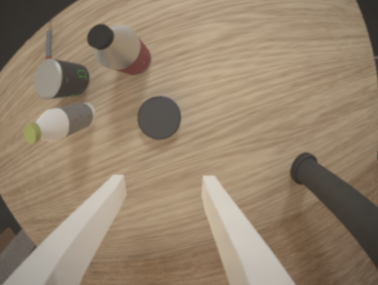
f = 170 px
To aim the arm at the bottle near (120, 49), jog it 63 mm left and 119 mm up.
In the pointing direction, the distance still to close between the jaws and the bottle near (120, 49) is 115 mm.
